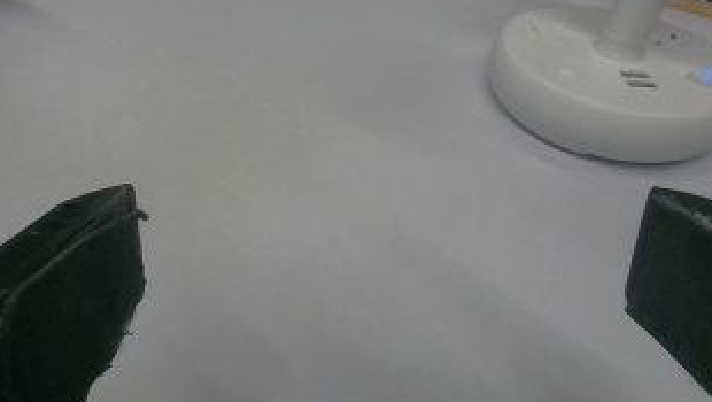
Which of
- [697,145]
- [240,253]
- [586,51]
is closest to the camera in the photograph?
[240,253]

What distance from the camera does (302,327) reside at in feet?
0.546

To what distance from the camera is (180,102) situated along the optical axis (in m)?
0.252

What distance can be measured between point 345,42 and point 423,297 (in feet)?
0.615

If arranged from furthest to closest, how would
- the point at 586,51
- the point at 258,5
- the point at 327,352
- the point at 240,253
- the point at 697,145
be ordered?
the point at 258,5
the point at 586,51
the point at 697,145
the point at 240,253
the point at 327,352

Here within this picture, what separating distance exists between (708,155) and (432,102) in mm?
134

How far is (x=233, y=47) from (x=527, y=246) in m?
0.204

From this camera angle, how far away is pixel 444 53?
11.92 inches

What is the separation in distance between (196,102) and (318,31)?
103 mm

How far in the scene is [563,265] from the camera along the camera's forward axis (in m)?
0.193

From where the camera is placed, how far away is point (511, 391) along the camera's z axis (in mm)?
157

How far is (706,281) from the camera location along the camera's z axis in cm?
7.7

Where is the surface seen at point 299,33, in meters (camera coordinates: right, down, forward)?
(-0.036, -0.107, 0.312)

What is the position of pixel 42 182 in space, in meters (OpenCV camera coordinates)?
(-0.134, -0.008, 0.205)

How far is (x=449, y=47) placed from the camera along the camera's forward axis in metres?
0.309

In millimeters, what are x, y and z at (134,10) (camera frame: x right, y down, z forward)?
(-150, -129, 323)

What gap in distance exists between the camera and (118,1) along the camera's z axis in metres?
0.331

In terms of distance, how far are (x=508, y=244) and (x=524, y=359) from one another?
0.156 feet

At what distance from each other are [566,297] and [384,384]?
2.94 inches

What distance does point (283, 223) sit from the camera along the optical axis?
0.198 m

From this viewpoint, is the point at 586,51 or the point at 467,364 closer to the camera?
the point at 467,364

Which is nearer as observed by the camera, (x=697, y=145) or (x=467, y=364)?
(x=467, y=364)

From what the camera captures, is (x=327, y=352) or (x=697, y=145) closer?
(x=327, y=352)
